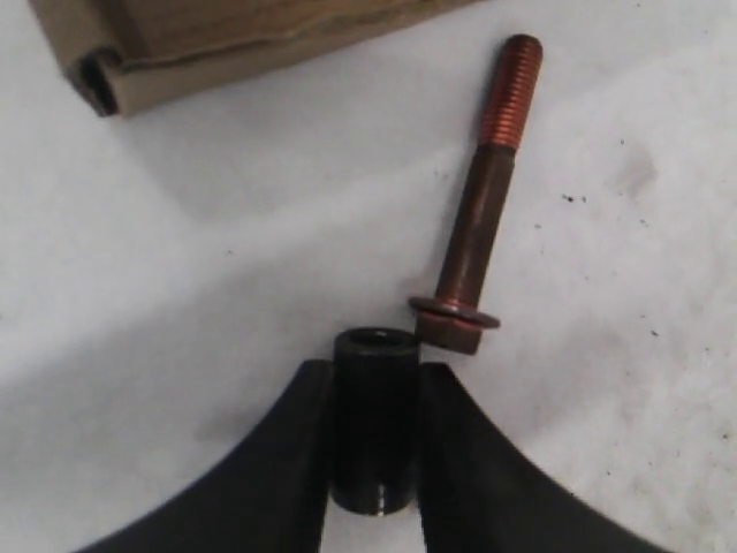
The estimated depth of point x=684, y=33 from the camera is 14.8 cm.
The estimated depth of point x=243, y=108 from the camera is 11.3 cm.
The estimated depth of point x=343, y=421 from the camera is 10.8 cm.
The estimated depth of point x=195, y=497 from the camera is 6.9 cm.
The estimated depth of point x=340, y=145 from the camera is 12.0 cm.
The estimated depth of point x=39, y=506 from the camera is 10.6 cm.
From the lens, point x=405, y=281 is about 12.7 cm away.
